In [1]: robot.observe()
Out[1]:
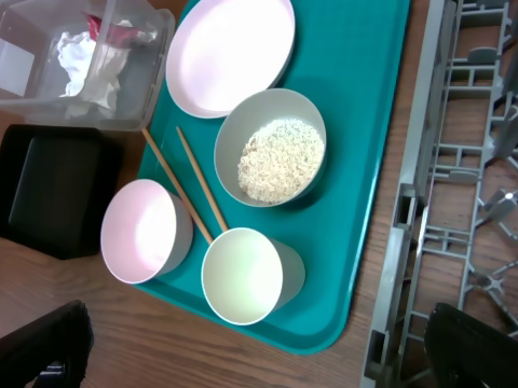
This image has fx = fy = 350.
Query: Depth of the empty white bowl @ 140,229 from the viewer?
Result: around 44.8 cm
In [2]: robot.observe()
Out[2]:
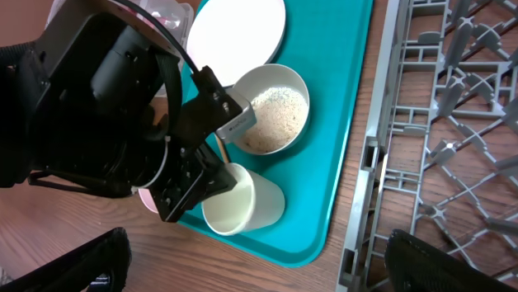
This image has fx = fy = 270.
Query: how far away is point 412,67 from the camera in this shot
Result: around 30.5 cm
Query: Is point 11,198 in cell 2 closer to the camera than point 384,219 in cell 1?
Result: nope
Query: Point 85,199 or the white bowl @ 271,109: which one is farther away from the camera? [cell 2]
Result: point 85,199
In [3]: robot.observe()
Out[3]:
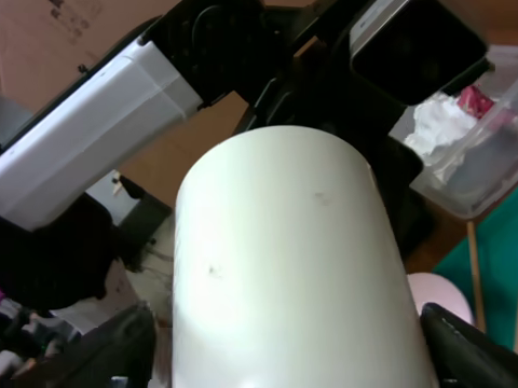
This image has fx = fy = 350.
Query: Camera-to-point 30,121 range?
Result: around 25.8 cm
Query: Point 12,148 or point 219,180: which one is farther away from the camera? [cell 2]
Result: point 219,180
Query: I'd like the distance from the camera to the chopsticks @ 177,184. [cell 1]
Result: around 43.2 cm
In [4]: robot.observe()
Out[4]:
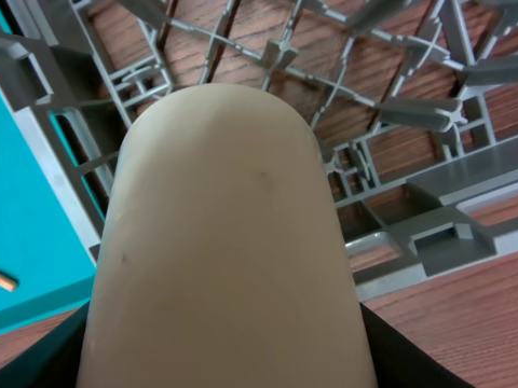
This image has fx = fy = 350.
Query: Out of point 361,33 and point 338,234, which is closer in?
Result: point 338,234
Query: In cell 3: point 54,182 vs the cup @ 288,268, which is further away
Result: point 54,182
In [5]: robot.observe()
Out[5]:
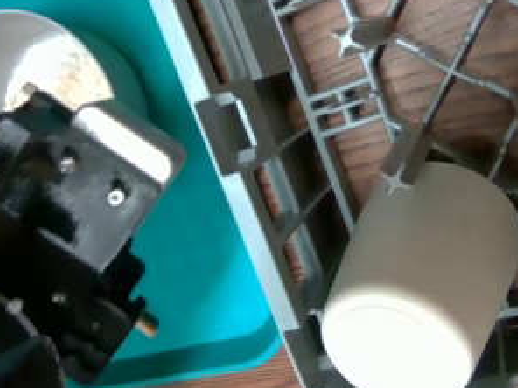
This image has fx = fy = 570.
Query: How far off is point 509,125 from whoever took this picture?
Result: around 26.4 cm
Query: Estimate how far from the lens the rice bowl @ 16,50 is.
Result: around 34.4 cm
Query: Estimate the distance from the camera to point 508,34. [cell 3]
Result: around 56.3 cm
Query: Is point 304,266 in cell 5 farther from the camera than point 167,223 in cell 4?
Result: yep
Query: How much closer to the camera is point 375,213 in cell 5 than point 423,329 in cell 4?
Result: 5.2 cm
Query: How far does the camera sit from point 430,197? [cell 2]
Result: around 28.3 cm
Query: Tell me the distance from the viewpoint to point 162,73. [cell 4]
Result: around 21.3 cm
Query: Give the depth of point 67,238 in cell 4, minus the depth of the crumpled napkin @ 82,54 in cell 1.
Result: -29.3 cm
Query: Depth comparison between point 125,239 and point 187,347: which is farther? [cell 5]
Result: point 187,347
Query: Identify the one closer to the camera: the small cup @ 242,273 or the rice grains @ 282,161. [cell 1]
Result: the small cup
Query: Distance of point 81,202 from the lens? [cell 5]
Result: around 21.3 cm
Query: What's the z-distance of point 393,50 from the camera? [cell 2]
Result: around 24.8 cm
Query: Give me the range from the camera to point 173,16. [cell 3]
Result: around 19.8 cm
